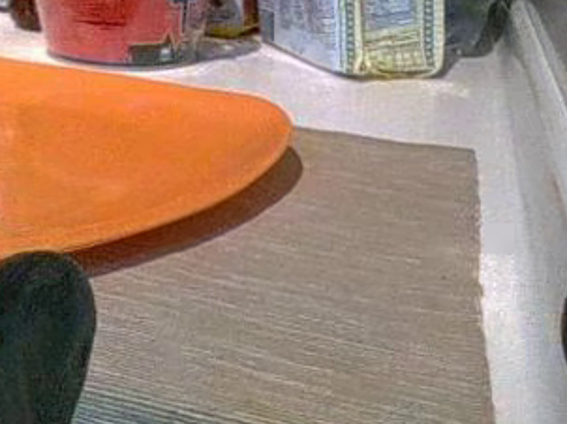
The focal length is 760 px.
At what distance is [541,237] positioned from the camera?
239mm

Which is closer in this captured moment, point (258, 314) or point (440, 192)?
point (258, 314)

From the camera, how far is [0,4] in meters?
0.631

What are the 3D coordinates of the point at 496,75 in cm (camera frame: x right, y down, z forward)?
(13.7, -8.7, 49.4)

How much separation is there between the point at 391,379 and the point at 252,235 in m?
0.087

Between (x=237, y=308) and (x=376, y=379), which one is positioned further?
(x=237, y=308)

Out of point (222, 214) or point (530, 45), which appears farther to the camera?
point (530, 45)

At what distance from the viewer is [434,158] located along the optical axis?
346 mm

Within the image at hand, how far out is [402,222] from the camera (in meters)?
0.277

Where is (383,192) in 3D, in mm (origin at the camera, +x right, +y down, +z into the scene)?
(40, -8, 304)

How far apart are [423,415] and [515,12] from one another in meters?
0.471

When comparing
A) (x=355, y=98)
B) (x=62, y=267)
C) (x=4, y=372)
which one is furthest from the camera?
(x=355, y=98)

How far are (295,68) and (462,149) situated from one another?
18.3cm

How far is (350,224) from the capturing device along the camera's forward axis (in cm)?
27.3

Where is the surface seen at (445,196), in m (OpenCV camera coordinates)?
(0.065, -0.006, 0.305)

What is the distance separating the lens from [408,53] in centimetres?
49.3

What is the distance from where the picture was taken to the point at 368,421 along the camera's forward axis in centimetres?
17.2

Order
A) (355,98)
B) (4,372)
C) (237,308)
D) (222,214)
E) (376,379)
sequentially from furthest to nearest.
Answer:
(355,98) → (222,214) → (237,308) → (376,379) → (4,372)

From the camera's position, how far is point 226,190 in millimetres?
261

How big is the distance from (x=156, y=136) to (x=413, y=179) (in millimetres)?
109

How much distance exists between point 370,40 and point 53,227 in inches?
11.85

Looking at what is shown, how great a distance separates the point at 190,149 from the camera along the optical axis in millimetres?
305
